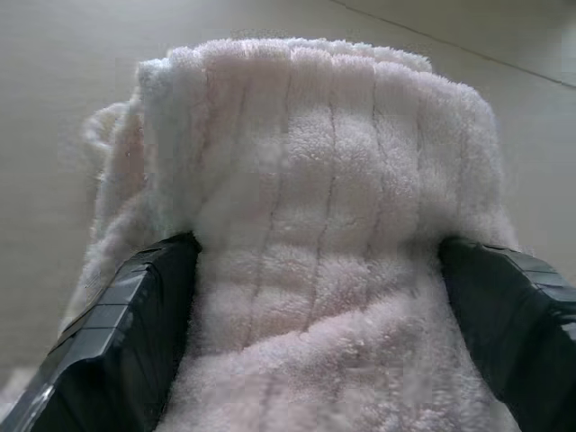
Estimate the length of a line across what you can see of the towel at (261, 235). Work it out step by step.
Real size ≈ 11.3 cm
Endpoints: (92, 235), (514, 235)
Apparent size = 514 − 92 = 422 px
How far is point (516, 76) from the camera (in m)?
0.224
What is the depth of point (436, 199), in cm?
9.2
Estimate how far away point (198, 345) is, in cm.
8.0
